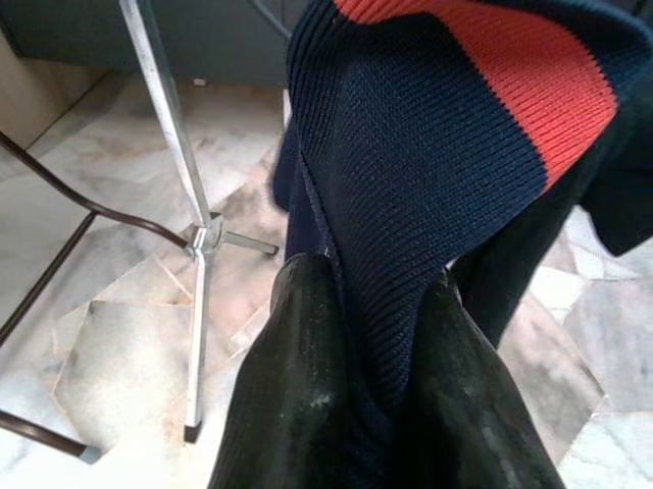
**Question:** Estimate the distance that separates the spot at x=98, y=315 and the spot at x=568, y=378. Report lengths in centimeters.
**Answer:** 95.3

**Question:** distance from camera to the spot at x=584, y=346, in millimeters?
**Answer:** 858

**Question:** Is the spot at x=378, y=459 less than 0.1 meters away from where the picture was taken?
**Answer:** Yes

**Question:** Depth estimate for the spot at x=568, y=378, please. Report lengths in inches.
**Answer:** 32.0

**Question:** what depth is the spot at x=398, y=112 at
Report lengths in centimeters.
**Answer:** 6.2

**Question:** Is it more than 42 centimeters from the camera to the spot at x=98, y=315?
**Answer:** Yes

